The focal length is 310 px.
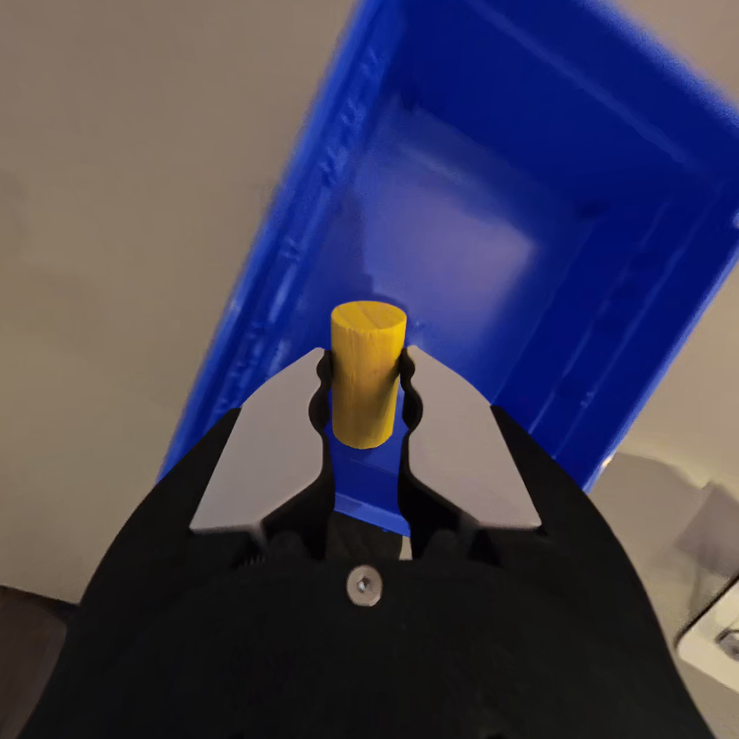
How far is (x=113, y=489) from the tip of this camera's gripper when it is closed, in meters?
0.259

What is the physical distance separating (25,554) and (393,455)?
320mm

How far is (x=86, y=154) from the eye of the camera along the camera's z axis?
20.5 centimetres

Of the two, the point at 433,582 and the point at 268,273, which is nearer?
the point at 433,582

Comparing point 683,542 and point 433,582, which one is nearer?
point 433,582

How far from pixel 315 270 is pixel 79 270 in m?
0.165

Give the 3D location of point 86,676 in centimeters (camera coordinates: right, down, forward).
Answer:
(-4.0, 4.4, 4.4)

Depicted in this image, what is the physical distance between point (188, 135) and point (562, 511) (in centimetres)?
28.6

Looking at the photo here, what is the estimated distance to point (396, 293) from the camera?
0.791 ft

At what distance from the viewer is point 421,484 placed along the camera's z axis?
0.071 m

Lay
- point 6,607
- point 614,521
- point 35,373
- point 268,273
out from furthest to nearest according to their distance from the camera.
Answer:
point 6,607, point 614,521, point 35,373, point 268,273

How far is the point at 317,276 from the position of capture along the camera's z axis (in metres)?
0.232

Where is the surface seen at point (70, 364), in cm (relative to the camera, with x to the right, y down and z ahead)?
(-22.3, -0.4, 23.2)

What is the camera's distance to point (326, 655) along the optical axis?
0.043 metres

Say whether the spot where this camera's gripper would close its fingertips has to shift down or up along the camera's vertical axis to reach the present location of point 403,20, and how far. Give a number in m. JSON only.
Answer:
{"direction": "up", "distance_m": 0.174}

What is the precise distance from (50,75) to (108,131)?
4.1cm

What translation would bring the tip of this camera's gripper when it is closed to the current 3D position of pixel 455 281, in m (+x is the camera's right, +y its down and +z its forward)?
(0.069, -0.062, 0.098)

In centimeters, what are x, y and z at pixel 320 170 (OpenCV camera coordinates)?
(-2.4, -9.7, 15.1)

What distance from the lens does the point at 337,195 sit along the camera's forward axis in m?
0.199

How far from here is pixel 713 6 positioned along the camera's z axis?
224 millimetres

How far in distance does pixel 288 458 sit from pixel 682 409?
0.382 metres

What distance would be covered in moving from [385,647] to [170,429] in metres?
0.263

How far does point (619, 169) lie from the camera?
0.632ft

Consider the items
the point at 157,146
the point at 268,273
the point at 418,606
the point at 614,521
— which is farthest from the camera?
the point at 614,521

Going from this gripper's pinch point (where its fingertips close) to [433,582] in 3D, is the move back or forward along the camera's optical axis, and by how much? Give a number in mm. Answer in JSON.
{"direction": "back", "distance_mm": 95}

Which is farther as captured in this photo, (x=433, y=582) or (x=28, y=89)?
(x=28, y=89)

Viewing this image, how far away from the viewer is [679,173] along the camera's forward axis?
6.99 inches
